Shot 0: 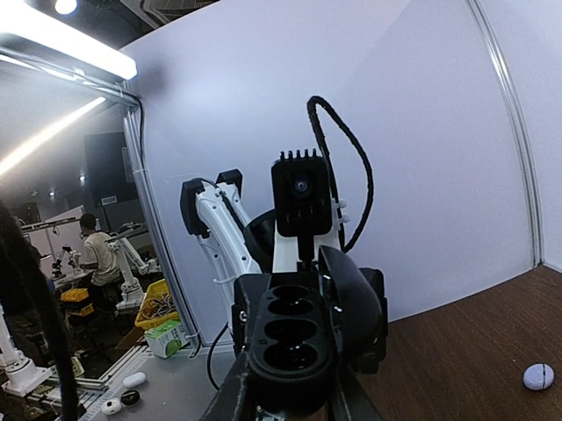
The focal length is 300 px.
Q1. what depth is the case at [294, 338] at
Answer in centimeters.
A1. Seen from the camera, the case at [294, 338] lies at a depth of 8.4 centimetres.

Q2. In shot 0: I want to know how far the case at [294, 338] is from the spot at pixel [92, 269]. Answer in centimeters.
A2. The case at [294, 338] and the spot at pixel [92, 269] are 368.7 centimetres apart.

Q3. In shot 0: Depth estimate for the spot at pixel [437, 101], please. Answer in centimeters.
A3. The camera sees the spot at pixel [437, 101] at a depth of 64.3 centimetres.

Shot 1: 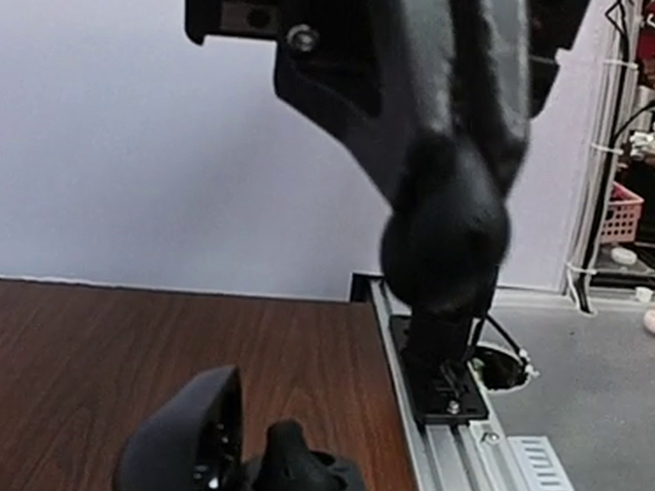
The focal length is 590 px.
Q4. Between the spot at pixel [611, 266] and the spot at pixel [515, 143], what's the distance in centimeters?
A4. The estimated distance from the spot at pixel [515, 143] to the spot at pixel [611, 266] is 98.4 centimetres.

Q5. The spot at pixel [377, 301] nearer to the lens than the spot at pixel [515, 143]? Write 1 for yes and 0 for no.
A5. 0

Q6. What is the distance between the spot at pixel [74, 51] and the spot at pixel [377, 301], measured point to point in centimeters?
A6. As the crow flies, the spot at pixel [74, 51] to the spot at pixel [377, 301] is 49.5 centimetres.

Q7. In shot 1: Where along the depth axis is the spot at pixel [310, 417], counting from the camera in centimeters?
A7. The distance between the lens and the spot at pixel [310, 417] is 50.1 centimetres.

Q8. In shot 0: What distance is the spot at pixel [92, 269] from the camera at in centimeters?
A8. The distance from the camera to the spot at pixel [92, 269] is 292.8 centimetres.

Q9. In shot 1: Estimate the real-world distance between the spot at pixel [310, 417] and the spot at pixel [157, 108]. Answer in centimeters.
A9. The 3D distance between the spot at pixel [310, 417] and the spot at pixel [157, 108] comes to 42.4 centimetres.

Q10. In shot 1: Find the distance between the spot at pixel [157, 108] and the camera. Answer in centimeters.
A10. The distance from the camera to the spot at pixel [157, 108] comes out to 69.9 centimetres.

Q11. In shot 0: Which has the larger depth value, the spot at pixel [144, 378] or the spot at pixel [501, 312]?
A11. Out of the spot at pixel [144, 378] and the spot at pixel [501, 312], the one further from the camera is the spot at pixel [144, 378].

